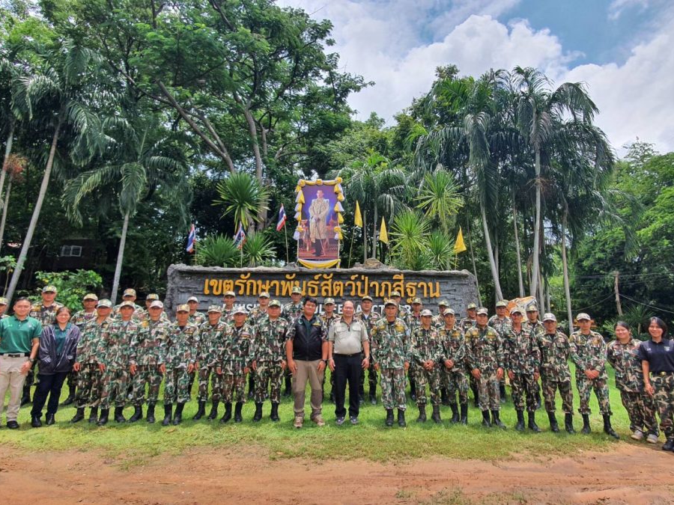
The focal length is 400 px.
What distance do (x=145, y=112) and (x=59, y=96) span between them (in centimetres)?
389

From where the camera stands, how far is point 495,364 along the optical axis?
16.8 ft

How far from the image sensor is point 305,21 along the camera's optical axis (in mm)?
20014

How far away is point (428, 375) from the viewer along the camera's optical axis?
543 centimetres

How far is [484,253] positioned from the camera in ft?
69.0

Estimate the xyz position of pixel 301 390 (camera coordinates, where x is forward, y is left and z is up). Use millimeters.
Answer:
(5018, 433, -1725)

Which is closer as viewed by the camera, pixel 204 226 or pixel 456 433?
pixel 456 433

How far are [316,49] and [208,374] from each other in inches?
749

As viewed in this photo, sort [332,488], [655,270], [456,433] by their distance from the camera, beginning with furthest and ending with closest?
1. [655,270]
2. [456,433]
3. [332,488]

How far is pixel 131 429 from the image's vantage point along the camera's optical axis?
5.03m

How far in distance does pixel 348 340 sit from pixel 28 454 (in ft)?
11.8

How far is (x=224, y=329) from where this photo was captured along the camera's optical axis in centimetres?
555

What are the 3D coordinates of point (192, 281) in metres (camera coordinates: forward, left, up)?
(8.47, 2.97, -0.61)

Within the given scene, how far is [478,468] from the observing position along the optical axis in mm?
3847

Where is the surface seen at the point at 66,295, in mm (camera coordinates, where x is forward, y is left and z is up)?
(12898, 8347, -1324)

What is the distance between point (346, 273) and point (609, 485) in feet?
18.7

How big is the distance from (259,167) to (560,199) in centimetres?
1338

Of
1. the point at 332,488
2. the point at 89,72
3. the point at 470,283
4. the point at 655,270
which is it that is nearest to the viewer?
the point at 332,488

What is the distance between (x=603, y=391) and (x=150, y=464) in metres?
5.30

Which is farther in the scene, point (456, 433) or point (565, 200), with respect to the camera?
point (565, 200)

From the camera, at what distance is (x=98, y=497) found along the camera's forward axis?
11.2 feet

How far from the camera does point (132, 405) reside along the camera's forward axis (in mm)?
5793

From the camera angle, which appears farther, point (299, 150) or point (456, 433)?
point (299, 150)
